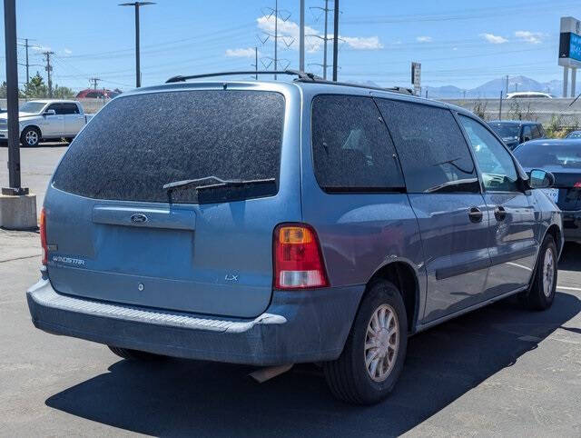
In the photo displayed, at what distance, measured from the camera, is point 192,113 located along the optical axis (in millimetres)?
4324

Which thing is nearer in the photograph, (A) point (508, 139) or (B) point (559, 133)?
(A) point (508, 139)

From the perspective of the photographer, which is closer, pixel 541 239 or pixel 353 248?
pixel 353 248

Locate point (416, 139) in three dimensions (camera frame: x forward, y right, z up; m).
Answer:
(5.13, 0.84, 0.53)

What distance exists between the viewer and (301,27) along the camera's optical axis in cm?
3578

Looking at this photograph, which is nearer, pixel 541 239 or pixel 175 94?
pixel 175 94

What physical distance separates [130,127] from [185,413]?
5.54 feet

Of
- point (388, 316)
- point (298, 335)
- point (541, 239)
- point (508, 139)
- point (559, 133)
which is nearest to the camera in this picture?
point (298, 335)

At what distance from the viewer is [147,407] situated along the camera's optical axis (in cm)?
454

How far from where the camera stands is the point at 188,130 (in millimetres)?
4258

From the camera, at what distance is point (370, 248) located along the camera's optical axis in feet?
14.1

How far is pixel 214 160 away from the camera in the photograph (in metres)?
4.11

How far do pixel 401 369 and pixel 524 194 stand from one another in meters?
2.43

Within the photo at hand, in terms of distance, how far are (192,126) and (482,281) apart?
2.63 m

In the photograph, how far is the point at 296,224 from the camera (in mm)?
3908

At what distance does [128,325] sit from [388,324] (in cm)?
154

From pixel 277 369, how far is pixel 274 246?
0.74 m

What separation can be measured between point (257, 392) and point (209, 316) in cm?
103

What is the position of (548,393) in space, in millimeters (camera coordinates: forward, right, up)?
(4855, 1632, -1098)

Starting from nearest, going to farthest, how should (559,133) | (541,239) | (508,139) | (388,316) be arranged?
(388,316)
(541,239)
(508,139)
(559,133)

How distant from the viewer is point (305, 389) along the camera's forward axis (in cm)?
488

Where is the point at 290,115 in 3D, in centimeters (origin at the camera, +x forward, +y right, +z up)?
(412, 0, 55)

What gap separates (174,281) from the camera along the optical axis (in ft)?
13.4
